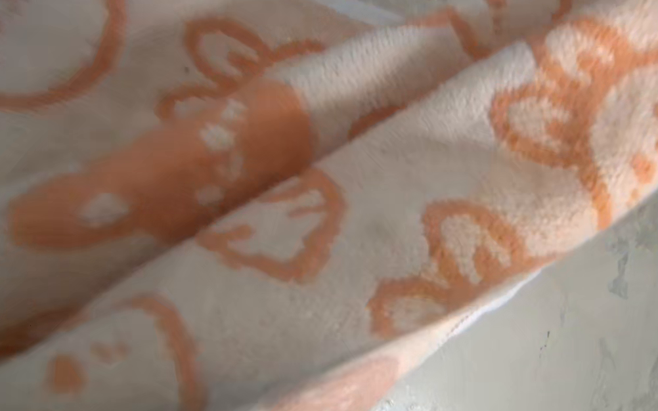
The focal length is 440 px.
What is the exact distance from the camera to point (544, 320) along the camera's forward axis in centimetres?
35.4

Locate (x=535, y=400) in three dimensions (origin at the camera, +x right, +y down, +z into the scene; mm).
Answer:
(177, 157, 348)

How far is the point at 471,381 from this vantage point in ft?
1.08

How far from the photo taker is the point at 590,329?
37.1 cm

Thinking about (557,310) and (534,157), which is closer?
(534,157)

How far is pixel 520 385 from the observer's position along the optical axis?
0.34 metres

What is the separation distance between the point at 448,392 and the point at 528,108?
0.28 meters

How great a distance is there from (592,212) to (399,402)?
0.25 meters

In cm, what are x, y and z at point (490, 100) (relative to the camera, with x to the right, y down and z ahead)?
(4.0, -2.4, 10.4)

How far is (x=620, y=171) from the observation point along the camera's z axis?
9.9cm

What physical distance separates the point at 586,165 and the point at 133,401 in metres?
0.11

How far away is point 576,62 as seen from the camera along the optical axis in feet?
0.33

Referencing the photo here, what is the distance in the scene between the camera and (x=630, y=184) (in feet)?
0.33

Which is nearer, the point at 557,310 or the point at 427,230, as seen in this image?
the point at 427,230

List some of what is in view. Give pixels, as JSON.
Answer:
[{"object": "orange-and-cream rabbit towel", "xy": [294, 178]}]

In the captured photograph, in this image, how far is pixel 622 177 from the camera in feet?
0.33

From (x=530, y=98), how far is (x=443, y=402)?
10.91 inches

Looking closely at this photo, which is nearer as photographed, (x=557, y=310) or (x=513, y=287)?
(x=513, y=287)
